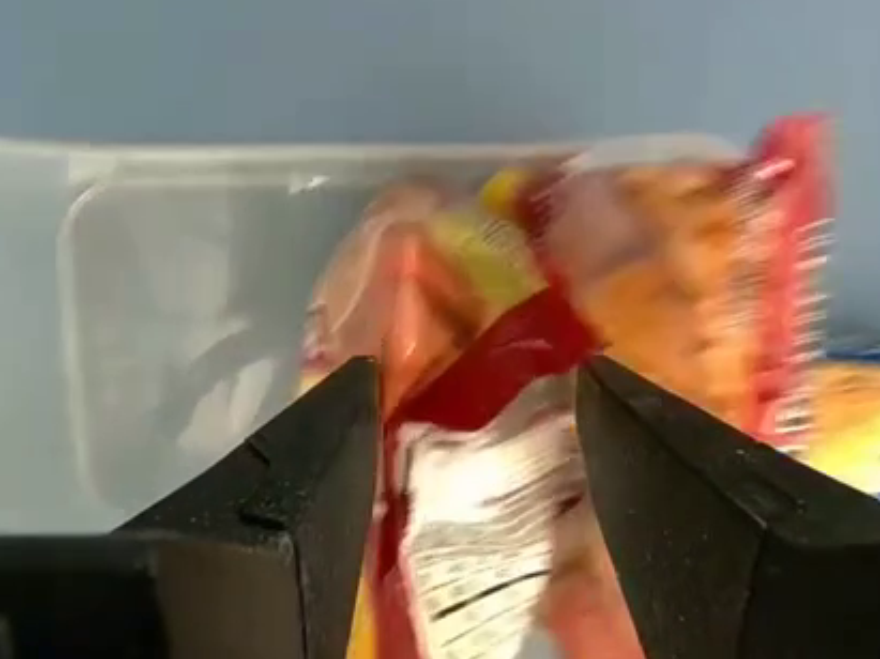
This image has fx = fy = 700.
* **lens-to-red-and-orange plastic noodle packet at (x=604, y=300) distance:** 14 centimeters
